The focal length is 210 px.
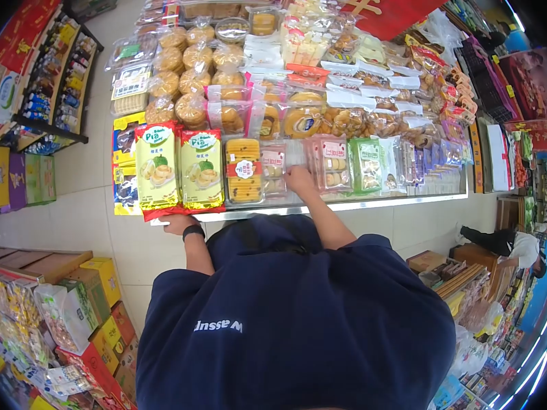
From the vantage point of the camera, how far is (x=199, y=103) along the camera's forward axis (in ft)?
1.544

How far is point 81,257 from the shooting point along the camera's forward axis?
3.485ft

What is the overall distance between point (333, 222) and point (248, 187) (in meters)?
0.265

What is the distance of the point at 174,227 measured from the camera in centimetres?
57.8

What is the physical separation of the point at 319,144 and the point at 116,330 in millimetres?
1738

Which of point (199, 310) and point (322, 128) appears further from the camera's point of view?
point (322, 128)

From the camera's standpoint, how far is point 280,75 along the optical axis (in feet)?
1.770

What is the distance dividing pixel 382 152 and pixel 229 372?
2.321 feet

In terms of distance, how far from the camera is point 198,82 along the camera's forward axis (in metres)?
0.507

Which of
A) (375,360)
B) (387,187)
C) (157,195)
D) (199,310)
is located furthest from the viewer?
(387,187)

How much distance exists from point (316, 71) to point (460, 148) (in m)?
0.780

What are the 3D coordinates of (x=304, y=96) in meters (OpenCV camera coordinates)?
(0.098, -0.330, 0.574)

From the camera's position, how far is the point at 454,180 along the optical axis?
0.883 m

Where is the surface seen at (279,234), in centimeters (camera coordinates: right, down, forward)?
(1.3, 6.5, 46.7)

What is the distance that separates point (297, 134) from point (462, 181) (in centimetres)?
107.4

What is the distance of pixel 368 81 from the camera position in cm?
58.3

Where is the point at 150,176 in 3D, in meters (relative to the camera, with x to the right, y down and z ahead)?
(-0.298, -0.072, 0.442)

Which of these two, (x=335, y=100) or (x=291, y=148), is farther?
(x=291, y=148)

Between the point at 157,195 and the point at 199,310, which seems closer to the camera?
the point at 199,310

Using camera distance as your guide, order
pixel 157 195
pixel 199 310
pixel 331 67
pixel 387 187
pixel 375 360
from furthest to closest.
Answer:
pixel 387 187 → pixel 331 67 → pixel 157 195 → pixel 199 310 → pixel 375 360

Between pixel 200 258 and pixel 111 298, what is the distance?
1.307 m

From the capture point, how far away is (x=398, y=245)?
1647 mm

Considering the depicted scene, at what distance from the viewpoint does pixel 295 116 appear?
23.86 inches
